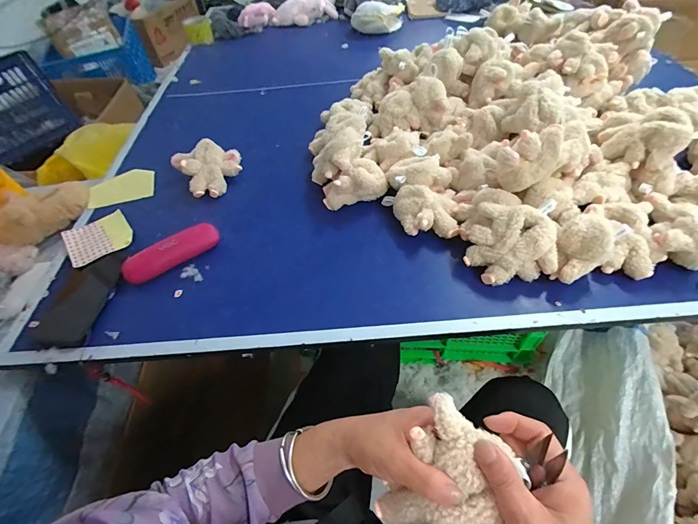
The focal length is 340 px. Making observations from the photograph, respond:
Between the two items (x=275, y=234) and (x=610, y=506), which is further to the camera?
(x=610, y=506)

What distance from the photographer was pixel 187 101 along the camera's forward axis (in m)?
0.878

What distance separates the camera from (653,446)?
0.673 meters

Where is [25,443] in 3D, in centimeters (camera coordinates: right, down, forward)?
(-43.5, 24.4, 46.3)

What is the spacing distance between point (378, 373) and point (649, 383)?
0.590m

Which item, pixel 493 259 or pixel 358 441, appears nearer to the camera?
pixel 358 441

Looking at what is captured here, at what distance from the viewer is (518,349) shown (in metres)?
0.893

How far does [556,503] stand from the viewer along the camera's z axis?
0.844 ft

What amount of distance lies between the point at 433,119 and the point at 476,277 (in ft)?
1.140

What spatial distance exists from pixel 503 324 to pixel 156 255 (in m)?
0.519

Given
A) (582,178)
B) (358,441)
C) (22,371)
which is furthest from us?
(582,178)

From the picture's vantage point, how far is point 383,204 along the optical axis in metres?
0.608

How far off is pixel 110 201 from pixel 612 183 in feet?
2.845

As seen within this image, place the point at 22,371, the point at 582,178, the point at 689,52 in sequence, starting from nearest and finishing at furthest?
the point at 22,371, the point at 582,178, the point at 689,52

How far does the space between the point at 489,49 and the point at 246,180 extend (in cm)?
58.3

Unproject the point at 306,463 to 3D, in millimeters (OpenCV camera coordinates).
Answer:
(-42, 199, 341)

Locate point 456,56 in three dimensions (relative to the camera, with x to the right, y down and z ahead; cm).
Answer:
(21.9, -41.9, 70.3)

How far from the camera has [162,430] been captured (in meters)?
0.704

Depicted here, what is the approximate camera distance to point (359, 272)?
21.06 inches

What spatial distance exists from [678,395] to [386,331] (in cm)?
84.5

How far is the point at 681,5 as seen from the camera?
3.930 feet

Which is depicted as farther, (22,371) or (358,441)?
(22,371)

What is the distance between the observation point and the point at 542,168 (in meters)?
0.504
